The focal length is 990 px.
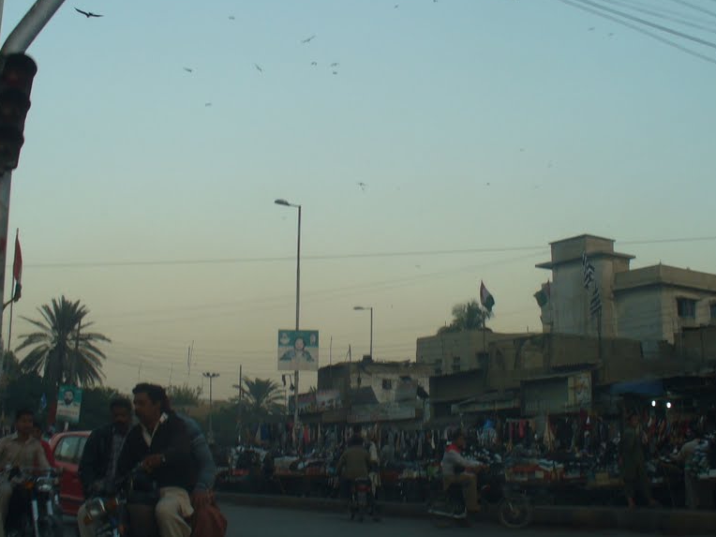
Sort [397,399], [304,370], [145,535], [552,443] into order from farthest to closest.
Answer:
[397,399], [304,370], [552,443], [145,535]

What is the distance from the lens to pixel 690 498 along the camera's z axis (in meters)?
17.4

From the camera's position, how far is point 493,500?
1738 centimetres

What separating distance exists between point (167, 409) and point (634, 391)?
17400mm

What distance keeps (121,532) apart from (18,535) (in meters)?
4.38

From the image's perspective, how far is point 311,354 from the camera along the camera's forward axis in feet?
109

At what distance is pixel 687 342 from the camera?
3810cm

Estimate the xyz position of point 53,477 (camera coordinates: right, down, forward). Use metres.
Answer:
(-3.17, 2.18, 10.38)

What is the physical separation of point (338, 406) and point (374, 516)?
30.9 meters

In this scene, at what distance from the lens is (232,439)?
79273 millimetres

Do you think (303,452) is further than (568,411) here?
Yes

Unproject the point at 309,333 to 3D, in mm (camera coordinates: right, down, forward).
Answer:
(-1627, 2186, 33396)

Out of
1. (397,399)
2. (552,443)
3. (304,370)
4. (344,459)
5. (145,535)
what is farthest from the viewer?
(397,399)

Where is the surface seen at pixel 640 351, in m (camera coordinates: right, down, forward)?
(12.48, 3.69, 43.25)

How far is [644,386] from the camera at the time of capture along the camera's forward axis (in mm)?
23088

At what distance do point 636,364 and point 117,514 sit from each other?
2786 cm

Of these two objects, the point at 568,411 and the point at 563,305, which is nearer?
the point at 568,411

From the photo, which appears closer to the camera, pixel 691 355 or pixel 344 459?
pixel 344 459

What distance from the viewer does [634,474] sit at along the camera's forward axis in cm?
1670

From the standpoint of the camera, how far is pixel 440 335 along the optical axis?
205 ft

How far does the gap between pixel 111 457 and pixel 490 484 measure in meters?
10.4

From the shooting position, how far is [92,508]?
6.81 metres

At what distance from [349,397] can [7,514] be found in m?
35.5
